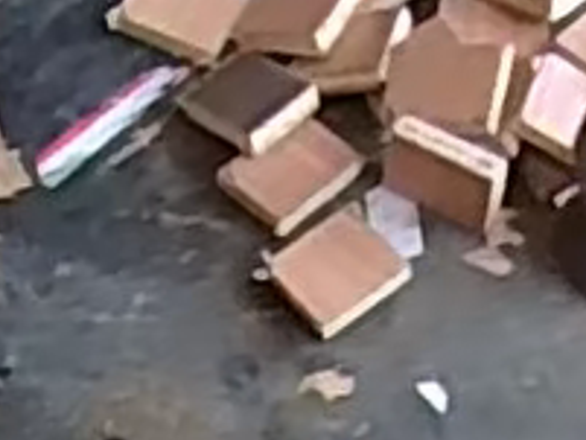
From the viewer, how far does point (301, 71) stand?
39.5 centimetres

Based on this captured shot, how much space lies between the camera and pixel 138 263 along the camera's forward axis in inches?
14.96

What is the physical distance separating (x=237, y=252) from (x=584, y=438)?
3.12 inches

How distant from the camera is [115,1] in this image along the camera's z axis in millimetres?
415

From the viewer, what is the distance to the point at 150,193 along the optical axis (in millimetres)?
390

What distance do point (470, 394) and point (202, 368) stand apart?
5.3cm

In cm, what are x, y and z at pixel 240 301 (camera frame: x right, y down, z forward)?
(-1.1, 1.7, 37.4)

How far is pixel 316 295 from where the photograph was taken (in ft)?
1.215

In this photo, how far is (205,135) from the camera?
1.297ft

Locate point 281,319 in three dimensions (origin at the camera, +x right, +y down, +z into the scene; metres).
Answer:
(-0.002, 0.020, 0.372)

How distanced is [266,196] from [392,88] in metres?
0.035

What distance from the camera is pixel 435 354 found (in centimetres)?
36.8

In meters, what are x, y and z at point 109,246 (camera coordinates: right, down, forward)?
(-0.038, 0.005, 0.383)

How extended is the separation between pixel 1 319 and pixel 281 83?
7.8 cm

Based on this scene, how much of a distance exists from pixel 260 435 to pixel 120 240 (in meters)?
0.054

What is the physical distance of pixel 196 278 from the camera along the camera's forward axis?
1.240 ft

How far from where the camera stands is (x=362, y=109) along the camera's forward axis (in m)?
0.396
